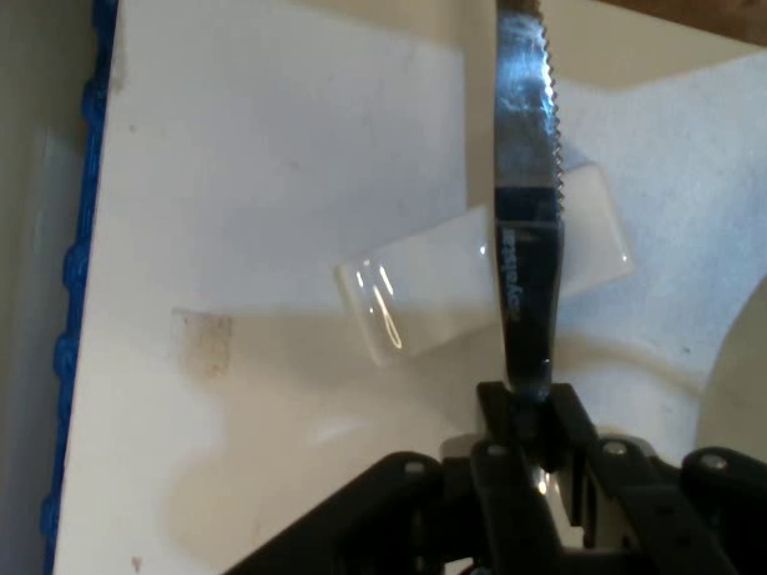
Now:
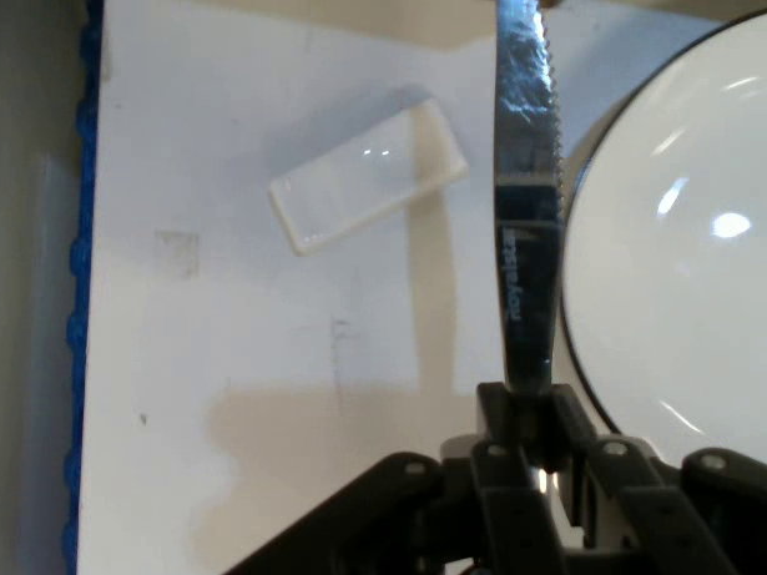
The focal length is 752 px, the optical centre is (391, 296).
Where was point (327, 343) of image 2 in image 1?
hidden
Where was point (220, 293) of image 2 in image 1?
[255, 402]
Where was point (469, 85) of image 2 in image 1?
[637, 142]
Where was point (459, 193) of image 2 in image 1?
[608, 297]
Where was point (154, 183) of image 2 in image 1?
[174, 241]
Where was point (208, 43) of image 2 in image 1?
[265, 49]
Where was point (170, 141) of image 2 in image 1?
[201, 184]
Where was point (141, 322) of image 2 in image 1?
[144, 431]
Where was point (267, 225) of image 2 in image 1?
[329, 313]
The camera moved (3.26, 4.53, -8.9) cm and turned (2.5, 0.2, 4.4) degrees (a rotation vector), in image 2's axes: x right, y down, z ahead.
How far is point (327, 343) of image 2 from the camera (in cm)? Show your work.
In image 1: hidden, so can't triangulate
Estimated depth ≈ 30.5 cm
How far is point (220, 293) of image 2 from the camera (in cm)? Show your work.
In image 1: (255, 402)
Lens distortion: small
With the camera's turn undone = (255, 402) rotated by (-2.5, -0.2, -4.4) degrees = (261, 446)
Disparity in y = 446 - 293 = 153 px
Pixels from centre = 446 - 296 = 150 px
Depth = (focal length · move down - pixels from centre · move ahead) / disparity = (752 · 4.53 - 150 · (-8.9)) / 153 = (3406.56 - (-1335)) / 153 = 4741.56 / 153 = 31.0 cm
